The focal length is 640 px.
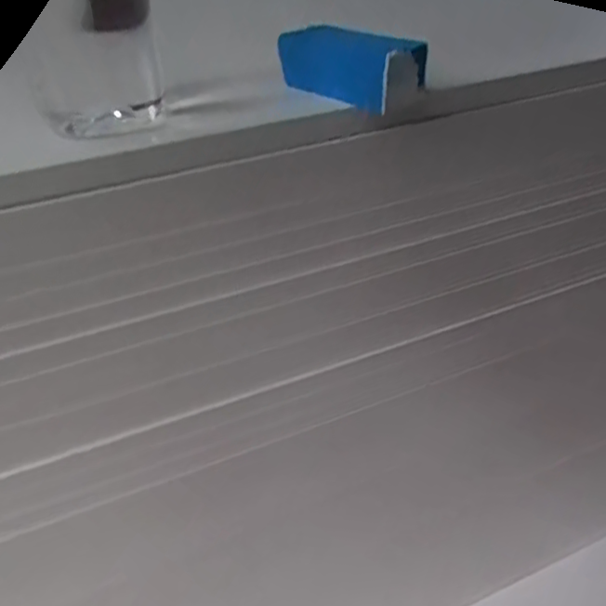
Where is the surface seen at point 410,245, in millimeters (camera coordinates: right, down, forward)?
(57, -30, 338)

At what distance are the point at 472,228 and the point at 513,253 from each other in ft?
0.135

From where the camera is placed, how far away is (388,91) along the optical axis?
26.7 cm

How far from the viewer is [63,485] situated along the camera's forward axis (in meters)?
0.318

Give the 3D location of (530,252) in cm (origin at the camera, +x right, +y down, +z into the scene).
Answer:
(13.5, -3.0, 37.7)

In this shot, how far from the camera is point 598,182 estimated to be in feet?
1.217

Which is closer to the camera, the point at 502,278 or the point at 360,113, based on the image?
the point at 360,113

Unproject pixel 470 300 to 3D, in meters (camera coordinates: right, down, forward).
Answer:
(0.099, -0.001, 0.375)

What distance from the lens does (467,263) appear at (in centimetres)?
35.8

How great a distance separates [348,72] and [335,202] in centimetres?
6.4

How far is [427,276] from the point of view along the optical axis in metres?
0.353

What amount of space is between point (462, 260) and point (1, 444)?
25.4cm

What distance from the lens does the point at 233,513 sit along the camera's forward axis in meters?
0.424

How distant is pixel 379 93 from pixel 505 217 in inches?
4.94

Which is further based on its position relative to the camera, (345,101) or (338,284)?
(338,284)

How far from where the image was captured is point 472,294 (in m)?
0.372

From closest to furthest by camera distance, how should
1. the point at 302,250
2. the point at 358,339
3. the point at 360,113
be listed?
the point at 360,113, the point at 302,250, the point at 358,339

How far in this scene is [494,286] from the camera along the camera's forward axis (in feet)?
1.233

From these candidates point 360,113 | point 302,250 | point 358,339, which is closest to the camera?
point 360,113

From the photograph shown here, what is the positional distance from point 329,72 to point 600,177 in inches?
7.33

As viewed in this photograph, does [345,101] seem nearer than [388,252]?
Yes

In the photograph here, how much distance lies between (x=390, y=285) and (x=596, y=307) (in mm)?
183

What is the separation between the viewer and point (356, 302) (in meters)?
0.339
